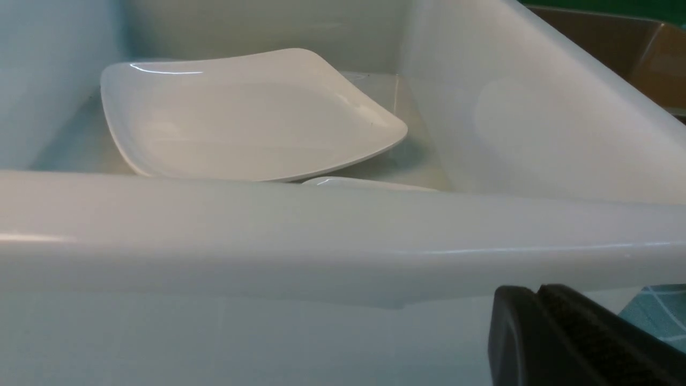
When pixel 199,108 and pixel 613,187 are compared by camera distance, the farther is pixel 199,108.
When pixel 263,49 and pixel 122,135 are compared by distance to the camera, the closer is pixel 122,135.
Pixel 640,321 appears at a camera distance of 30.5 centimetres.
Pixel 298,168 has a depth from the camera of 40.1 centimetres.
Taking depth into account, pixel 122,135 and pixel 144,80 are 12.4 centimetres apart.
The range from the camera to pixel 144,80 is 50.9 centimetres.
